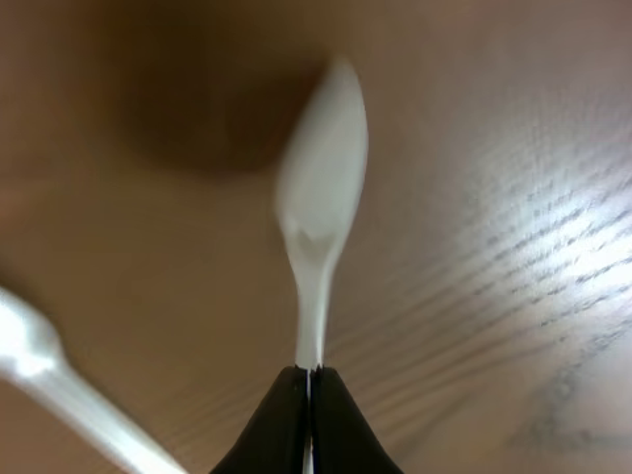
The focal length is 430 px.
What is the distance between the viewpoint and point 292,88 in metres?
0.135

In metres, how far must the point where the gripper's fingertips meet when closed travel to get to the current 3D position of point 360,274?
0.069

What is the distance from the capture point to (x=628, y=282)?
5.75 inches

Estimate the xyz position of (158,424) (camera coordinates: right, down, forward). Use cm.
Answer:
(-7.8, 9.2, 20.7)

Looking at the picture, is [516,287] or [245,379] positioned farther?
[245,379]

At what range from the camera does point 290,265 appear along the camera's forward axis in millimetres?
161

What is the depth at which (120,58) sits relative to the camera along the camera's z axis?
0.139 m

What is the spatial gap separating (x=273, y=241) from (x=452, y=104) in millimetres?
76

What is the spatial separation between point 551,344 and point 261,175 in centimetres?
12.2

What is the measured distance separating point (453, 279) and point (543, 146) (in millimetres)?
52

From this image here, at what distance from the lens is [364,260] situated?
0.156 meters

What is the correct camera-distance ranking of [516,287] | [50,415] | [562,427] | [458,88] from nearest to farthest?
[458,88], [516,287], [562,427], [50,415]

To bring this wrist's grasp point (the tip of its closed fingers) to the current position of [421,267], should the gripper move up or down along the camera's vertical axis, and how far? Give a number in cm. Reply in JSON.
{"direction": "up", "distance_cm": 2.3}

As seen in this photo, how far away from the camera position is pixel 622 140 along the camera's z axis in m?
0.129

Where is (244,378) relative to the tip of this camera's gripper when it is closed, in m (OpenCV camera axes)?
(-0.028, 0.028, 0.091)

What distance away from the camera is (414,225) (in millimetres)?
148

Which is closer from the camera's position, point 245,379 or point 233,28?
point 233,28

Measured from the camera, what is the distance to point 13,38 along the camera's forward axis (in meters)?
0.141

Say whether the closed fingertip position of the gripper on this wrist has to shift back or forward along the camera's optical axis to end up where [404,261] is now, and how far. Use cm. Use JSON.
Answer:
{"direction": "forward", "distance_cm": 5.9}

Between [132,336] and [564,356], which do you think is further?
[132,336]

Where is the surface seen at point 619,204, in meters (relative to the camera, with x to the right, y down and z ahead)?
(0.095, -0.010, 0.136)

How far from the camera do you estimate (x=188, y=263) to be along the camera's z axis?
0.547 ft

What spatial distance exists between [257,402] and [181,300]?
59mm

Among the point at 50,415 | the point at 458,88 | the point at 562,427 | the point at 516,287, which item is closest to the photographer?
the point at 458,88

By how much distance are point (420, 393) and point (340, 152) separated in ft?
0.344

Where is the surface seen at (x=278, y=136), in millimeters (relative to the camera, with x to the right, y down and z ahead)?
(-13, -33, 142)

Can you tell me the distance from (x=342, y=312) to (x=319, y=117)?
0.074 metres
